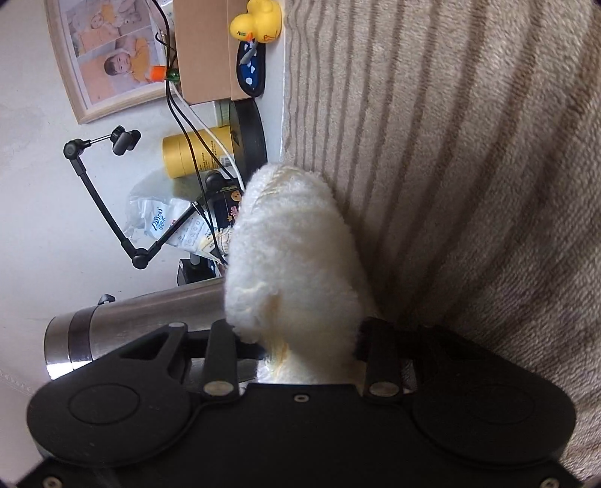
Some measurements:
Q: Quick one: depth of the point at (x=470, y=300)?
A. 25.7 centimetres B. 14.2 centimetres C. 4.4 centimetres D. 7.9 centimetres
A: D.
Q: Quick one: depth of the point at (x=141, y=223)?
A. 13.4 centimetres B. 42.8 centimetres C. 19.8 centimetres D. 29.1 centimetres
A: B.
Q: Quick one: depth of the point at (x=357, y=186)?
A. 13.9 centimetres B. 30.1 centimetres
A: A.
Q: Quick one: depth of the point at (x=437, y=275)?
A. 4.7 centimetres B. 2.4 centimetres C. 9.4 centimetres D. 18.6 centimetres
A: C.
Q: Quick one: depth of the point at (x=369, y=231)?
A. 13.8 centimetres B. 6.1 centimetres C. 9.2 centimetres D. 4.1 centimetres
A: A.
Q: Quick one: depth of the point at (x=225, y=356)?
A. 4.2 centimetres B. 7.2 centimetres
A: B.
